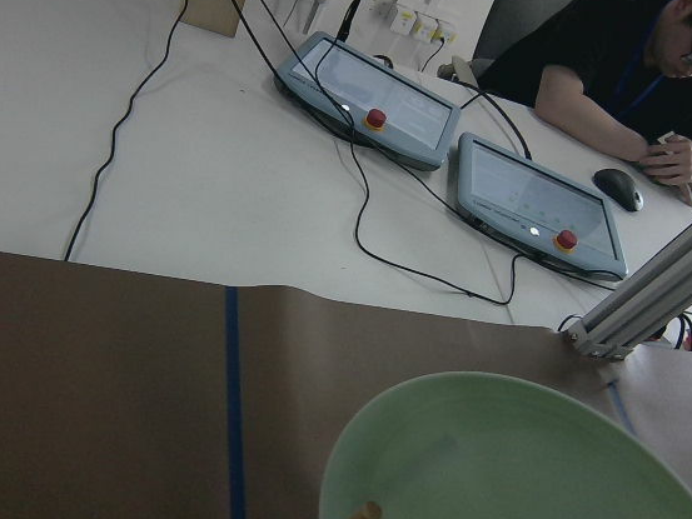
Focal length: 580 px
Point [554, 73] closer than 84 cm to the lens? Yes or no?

no

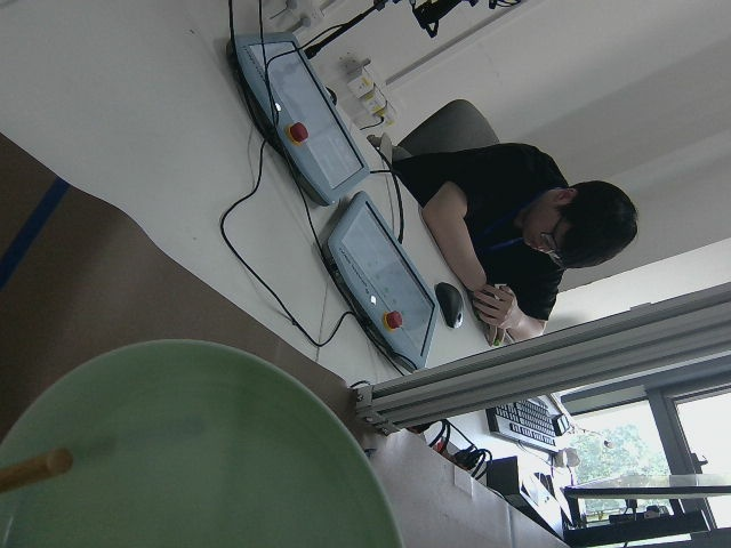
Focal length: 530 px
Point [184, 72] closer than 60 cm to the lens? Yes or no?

no

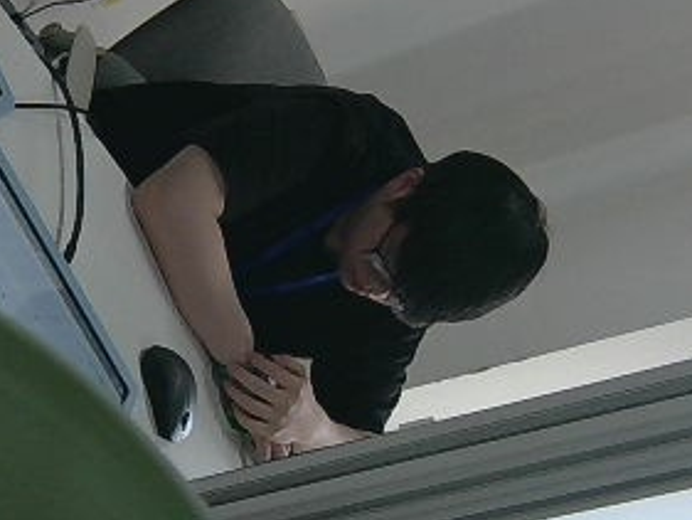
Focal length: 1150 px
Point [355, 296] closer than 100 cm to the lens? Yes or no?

no

